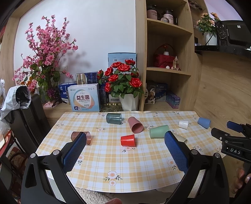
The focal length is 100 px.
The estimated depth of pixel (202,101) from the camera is 0.652 meters.
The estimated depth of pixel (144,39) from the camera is 0.535 meters.
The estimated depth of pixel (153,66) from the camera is 0.891 meters.
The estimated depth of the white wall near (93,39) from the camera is 0.816 meters.
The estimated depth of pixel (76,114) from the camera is 0.723 meters.
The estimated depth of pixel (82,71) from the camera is 0.960 meters.
